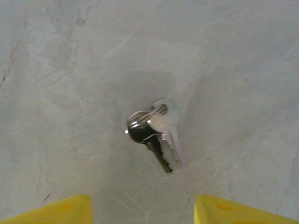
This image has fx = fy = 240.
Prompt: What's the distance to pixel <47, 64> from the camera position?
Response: Approximately 10.2 centimetres.

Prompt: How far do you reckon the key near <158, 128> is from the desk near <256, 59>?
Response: Around 5.2 centimetres.

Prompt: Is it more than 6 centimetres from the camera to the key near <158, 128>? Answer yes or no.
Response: yes

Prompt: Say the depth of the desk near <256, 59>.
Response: Roughly 10.7 centimetres.

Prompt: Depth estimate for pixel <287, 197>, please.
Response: Somewhere near 11.1 centimetres.

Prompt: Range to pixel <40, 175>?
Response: 10.5 centimetres or so.

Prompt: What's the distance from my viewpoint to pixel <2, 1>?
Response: 10.0 centimetres from the camera.

